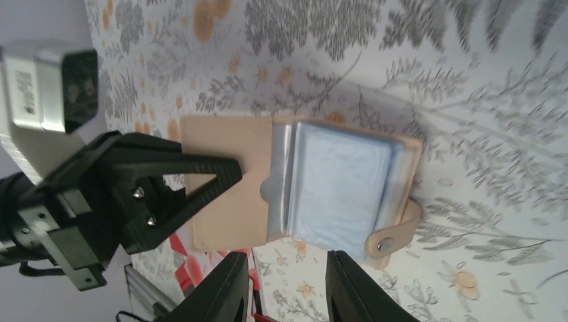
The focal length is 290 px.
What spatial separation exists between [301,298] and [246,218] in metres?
0.13

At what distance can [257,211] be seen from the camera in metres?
0.21

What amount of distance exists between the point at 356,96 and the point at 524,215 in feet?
0.40

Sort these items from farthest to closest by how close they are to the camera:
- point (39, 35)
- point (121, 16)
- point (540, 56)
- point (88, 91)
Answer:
point (39, 35) → point (121, 16) → point (88, 91) → point (540, 56)

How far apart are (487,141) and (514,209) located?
0.127 feet

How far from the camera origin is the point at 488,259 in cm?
16.5

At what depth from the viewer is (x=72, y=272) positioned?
6.07 inches

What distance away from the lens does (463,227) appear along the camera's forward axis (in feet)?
0.56

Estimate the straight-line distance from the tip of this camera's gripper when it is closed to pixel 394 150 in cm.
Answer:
10.6

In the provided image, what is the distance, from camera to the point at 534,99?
0.459 feet

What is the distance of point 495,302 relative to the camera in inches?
6.56

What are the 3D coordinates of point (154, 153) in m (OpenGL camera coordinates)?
(-0.079, 0.006, -0.173)

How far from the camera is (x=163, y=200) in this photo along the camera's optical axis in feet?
0.65

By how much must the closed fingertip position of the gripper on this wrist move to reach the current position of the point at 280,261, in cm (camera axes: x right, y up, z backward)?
(-0.7, -6.8, -20.5)

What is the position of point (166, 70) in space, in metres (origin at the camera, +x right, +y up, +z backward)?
(-0.171, 0.133, -0.411)

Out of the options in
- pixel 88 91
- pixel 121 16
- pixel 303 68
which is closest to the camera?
pixel 88 91

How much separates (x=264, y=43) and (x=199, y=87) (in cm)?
12.6

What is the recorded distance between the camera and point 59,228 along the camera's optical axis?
5.67 inches

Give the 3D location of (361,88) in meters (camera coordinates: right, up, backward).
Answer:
(0.054, 0.053, -0.204)

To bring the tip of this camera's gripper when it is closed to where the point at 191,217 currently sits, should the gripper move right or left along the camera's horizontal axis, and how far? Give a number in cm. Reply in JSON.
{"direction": "left", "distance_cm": 6.4}

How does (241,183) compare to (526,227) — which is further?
(241,183)

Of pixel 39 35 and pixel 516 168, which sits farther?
pixel 39 35

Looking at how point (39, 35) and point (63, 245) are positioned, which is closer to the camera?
point (63, 245)

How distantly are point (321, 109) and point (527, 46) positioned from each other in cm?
12.9

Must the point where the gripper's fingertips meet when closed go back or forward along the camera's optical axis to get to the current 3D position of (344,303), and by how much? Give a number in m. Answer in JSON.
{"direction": "back", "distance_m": 0.023}

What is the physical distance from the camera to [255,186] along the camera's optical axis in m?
0.20

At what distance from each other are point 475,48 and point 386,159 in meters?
0.07
